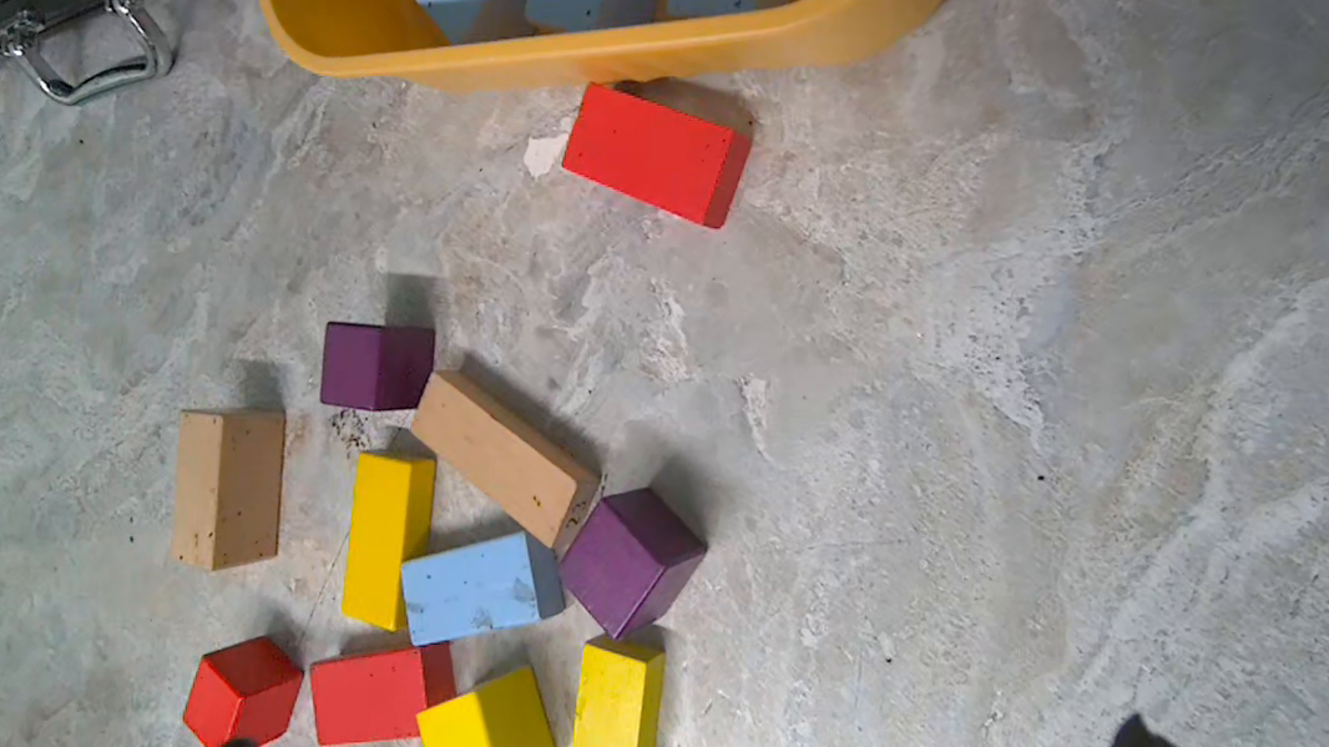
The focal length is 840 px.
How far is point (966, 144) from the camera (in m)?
0.24
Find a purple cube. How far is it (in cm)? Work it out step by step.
Pixel: (636, 551)
Endpoints: (584, 605), (673, 514)
Apparent size = sqrt((673 - 584)^2 + (605 - 514)^2) = 127 px
Actual size ≈ 3.8 cm
Depth = focal length * actual size / apparent size = 840 * 3.8 / 127 = 25.1 cm
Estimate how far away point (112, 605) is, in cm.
40.8
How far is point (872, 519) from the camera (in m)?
0.25
